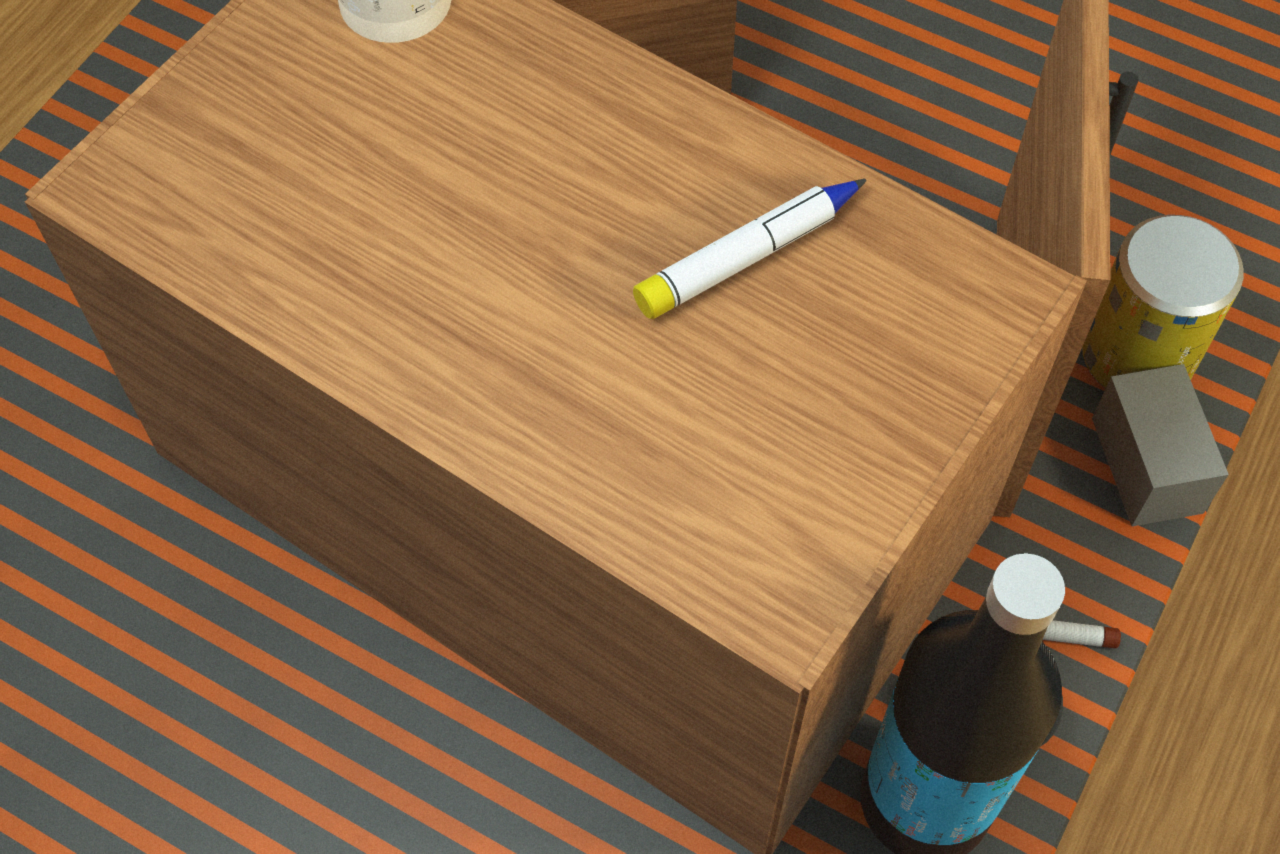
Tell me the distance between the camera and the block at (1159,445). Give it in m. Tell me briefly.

The camera is 1.035 metres from the block at (1159,445).

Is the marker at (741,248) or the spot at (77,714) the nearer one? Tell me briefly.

Closer: the marker at (741,248)

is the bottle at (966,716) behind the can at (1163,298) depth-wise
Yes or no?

No

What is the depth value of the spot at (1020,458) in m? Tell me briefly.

Close to 1.001 metres.

